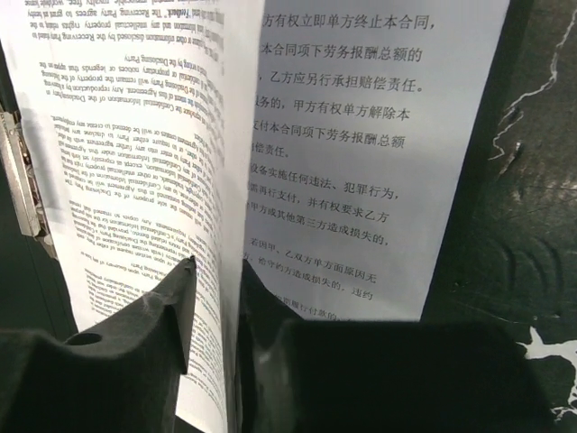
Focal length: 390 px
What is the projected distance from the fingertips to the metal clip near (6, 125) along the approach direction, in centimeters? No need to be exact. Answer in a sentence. The forward offset of the metal clip near (6, 125) from the gripper's fingertips along the tool axis is 10 centimeters.
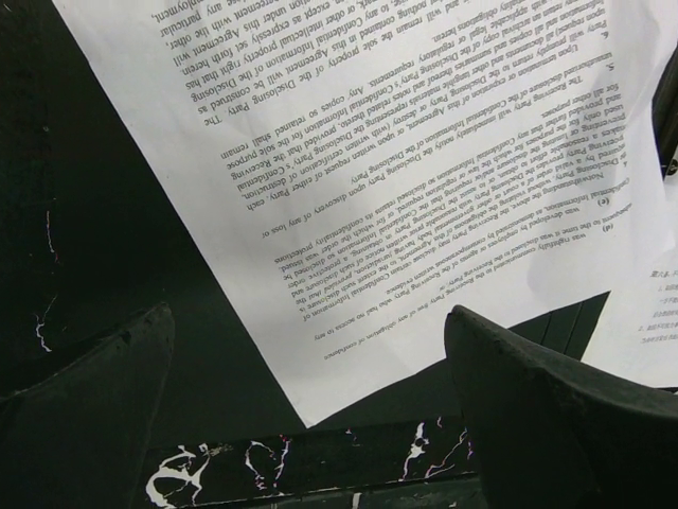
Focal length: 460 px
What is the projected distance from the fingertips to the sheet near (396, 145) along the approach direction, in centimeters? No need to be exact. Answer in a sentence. The forward offset of the sheet near (396, 145) from the gripper's fingertips along the tool axis is 7 centimeters.
